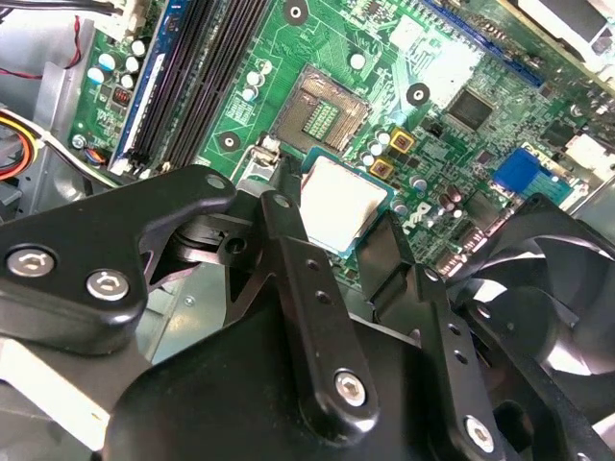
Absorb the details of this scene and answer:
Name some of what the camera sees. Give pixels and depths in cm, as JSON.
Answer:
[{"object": "green motherboard", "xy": [452, 58], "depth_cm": 19.2}, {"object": "socket", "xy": [322, 115], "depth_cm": 20.6}, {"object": "cpu", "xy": [343, 201], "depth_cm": 14.7}, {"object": "black fan", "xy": [548, 289], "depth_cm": 15.9}]

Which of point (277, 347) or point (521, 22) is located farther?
point (521, 22)

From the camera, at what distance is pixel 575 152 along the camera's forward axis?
7.52 inches

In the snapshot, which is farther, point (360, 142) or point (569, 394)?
point (360, 142)

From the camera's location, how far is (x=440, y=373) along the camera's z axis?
79 mm

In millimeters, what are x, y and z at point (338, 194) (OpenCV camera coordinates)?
(12, -13, 146)

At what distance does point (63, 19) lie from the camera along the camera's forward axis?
0.193 meters

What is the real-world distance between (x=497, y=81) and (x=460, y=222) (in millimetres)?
86

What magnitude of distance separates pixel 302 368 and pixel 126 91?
0.184 meters

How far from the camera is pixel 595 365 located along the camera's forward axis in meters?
0.127

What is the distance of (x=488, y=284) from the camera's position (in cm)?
18.6

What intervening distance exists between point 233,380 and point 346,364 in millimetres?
19

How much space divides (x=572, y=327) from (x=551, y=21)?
0.353ft

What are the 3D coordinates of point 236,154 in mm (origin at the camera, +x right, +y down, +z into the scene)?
(-40, -42, 220)

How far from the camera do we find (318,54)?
192 millimetres

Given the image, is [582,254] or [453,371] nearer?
[453,371]

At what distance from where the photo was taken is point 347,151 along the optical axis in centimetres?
21.6

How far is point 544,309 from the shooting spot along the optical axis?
14.6cm
